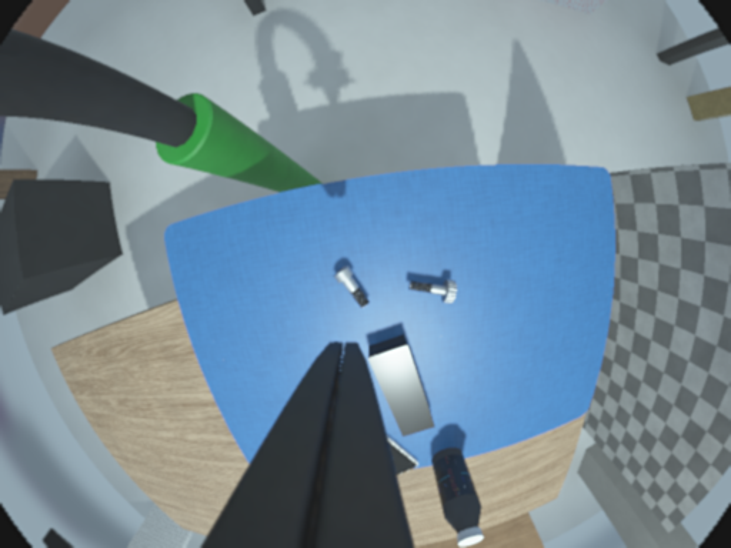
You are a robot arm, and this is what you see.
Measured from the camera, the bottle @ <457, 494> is 0.238 meters away.
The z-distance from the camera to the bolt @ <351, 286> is 0.259 meters.
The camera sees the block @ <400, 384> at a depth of 0.266 meters.
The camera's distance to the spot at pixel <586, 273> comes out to 0.268 meters.
